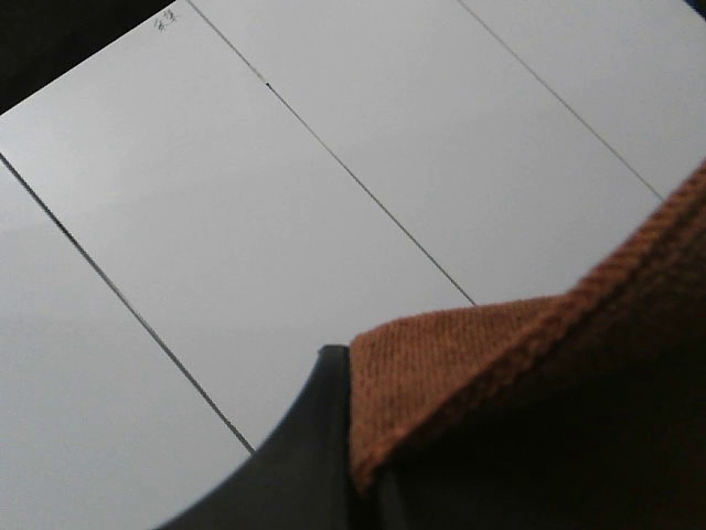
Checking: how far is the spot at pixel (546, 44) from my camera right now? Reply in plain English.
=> The depth is 30.7 in.
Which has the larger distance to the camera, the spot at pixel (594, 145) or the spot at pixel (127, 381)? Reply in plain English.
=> Probably the spot at pixel (594, 145).
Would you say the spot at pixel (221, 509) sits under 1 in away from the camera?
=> No.
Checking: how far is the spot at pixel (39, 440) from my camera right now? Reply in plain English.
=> About 21.6 in.
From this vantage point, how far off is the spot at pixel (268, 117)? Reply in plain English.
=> Roughly 27.0 in.
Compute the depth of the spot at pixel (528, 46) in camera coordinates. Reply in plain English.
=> It's 30.5 in away.
